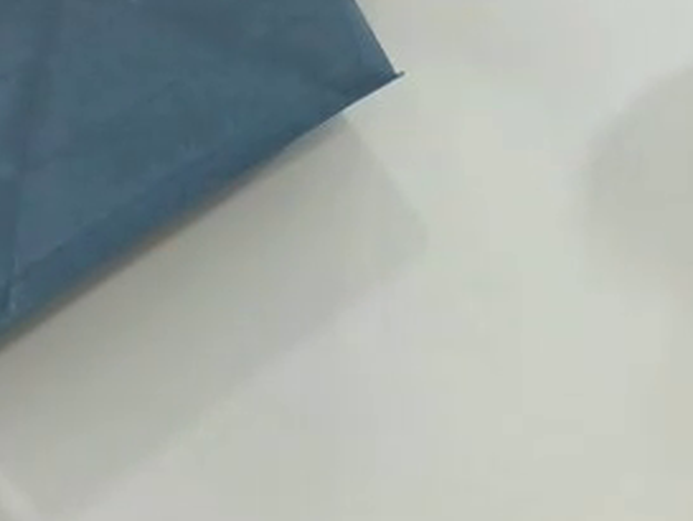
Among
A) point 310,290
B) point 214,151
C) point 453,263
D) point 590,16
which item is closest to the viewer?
point 214,151

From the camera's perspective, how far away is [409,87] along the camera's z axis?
45.7 centimetres

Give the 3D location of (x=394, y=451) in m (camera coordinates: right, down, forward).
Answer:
(0.021, 0.083, 0.397)

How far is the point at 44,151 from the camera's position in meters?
0.312

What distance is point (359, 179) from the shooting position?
43.1cm

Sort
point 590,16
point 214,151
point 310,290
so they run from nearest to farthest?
1. point 214,151
2. point 310,290
3. point 590,16

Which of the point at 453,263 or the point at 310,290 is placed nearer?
the point at 310,290

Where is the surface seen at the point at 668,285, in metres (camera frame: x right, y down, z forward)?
(0.174, 0.011, 0.477)

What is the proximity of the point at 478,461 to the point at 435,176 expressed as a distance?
0.138 m

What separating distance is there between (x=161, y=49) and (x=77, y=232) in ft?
0.249

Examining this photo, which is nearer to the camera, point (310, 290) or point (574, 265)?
point (310, 290)

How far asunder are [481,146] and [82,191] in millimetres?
218

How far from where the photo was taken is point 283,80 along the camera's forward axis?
357 millimetres

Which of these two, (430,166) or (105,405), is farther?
(430,166)

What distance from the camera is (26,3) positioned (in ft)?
1.030

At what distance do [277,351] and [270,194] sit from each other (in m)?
0.072

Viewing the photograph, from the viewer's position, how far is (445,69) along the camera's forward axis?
1.535 ft

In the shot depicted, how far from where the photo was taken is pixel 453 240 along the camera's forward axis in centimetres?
43.9

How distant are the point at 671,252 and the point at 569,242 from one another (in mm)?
68

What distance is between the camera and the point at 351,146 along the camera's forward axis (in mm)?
435

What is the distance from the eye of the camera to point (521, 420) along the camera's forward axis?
422mm

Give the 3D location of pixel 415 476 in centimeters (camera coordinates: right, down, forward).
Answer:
(3.0, 9.5, 39.6)

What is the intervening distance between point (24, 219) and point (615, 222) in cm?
30.6
